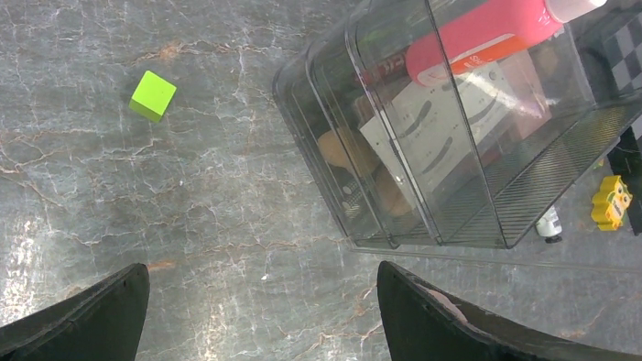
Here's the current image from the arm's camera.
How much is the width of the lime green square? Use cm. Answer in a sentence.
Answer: It's about 2.4 centimeters across.
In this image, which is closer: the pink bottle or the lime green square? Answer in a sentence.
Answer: The pink bottle is in front.
